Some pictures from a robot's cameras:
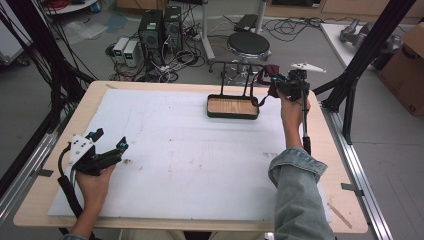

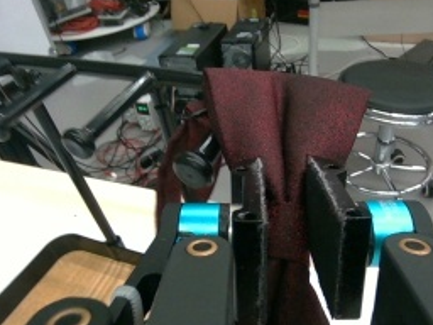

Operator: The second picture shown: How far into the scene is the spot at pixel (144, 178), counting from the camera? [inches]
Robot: 56.8
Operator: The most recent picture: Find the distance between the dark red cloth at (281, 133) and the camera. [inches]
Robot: 4.9
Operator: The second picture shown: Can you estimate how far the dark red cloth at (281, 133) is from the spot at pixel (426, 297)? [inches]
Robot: 3.1
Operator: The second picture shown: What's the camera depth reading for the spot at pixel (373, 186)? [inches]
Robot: 47.0
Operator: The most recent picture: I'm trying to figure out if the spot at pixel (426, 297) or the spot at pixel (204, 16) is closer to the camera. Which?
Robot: spot at pixel (426, 297)
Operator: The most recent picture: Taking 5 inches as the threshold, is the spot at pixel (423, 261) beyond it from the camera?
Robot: No
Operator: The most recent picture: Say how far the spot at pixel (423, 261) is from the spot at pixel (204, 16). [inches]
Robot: 98.3
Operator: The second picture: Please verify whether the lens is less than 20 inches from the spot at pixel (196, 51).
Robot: No
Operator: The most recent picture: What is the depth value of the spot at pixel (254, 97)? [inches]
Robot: 4.8
